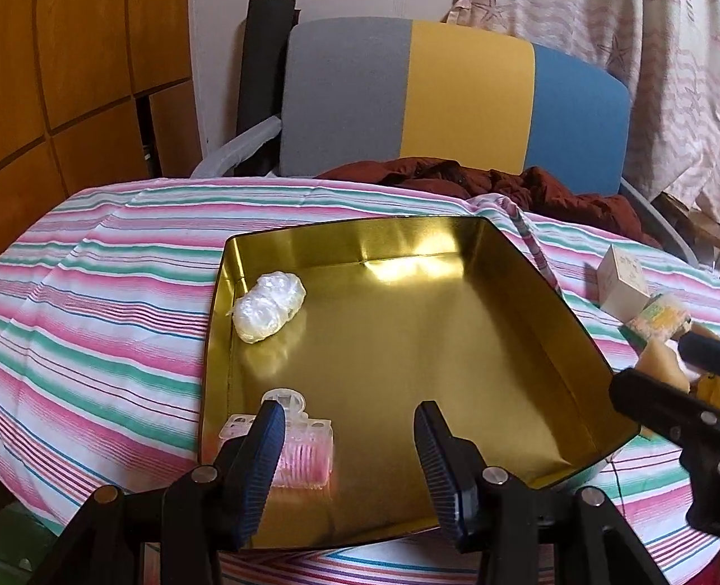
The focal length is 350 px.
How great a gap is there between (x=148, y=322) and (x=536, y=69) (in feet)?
3.66

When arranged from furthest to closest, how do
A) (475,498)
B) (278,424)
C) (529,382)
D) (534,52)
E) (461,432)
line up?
1. (534,52)
2. (529,382)
3. (461,432)
4. (278,424)
5. (475,498)

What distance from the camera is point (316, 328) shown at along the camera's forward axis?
0.29 meters

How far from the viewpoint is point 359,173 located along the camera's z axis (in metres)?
0.73

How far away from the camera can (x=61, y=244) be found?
0.41 metres

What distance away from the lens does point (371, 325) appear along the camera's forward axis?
295mm

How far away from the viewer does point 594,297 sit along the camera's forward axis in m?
0.36

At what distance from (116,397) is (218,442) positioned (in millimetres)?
129

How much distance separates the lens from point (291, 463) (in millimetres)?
167

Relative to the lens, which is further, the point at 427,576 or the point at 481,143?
the point at 481,143

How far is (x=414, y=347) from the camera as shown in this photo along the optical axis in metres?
0.28

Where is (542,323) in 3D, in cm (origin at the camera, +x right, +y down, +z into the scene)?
(16.4, 2.5, 27.9)

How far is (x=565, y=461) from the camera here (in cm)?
19.7

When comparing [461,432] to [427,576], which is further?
[461,432]

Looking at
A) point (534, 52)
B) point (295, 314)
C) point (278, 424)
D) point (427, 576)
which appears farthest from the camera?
point (534, 52)

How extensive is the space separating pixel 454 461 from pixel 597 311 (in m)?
0.36

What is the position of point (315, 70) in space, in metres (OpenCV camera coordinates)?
(-0.128, -0.672, 0.880)

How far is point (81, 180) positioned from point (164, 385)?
0.86m

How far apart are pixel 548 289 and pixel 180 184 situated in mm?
593

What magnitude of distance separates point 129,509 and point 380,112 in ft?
3.40

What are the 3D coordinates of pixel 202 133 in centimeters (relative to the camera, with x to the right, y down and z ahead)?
(-68.2, -71.4, 129.5)

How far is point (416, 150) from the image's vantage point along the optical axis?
0.94 metres

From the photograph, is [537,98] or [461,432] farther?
[537,98]
